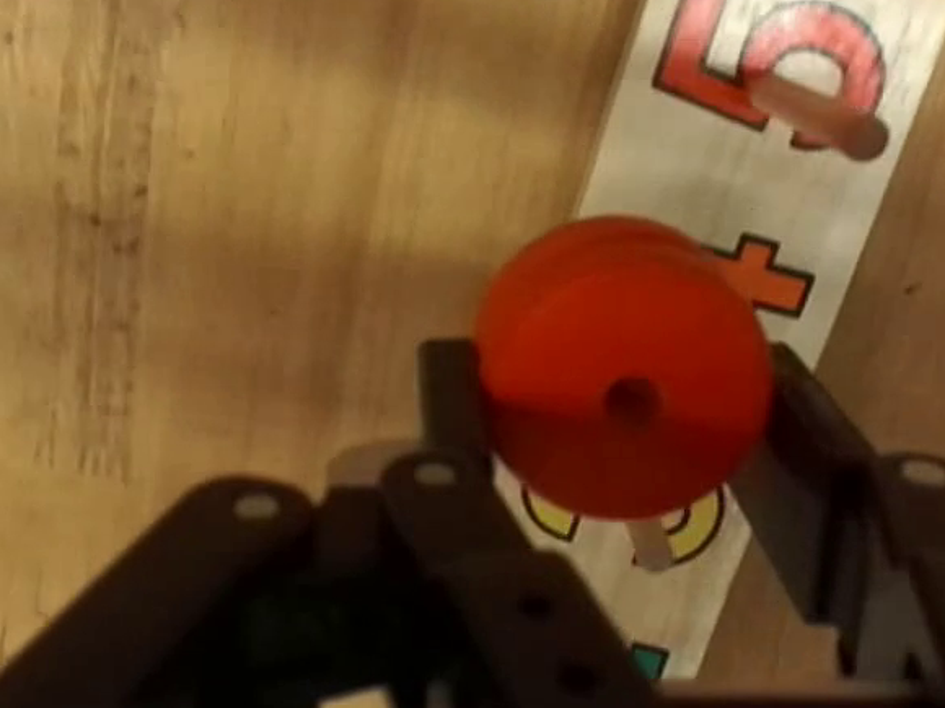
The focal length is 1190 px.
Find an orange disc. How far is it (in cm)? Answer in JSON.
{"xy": [623, 370], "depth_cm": 14.8}
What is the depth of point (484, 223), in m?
0.243
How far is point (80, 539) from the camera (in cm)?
26.8
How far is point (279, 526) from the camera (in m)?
0.115
